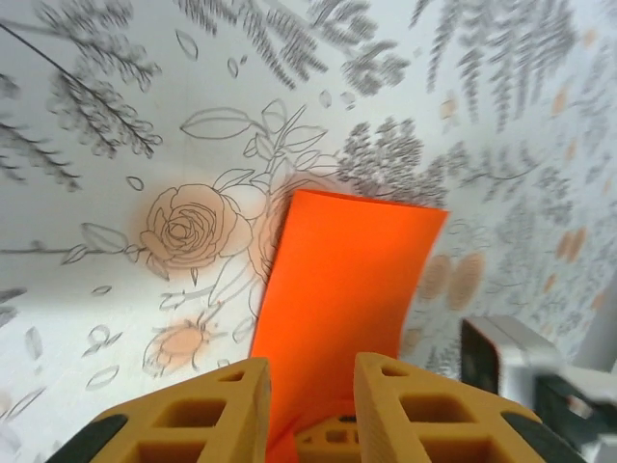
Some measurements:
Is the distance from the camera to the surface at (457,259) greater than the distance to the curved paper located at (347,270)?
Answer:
yes
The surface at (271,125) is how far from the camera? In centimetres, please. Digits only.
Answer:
11.6
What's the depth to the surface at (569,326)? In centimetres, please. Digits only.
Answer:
47.0
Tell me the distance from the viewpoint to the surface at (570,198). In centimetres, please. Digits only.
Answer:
31.6
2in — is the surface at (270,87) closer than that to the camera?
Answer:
no
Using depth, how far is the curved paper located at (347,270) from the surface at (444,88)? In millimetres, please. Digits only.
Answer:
90
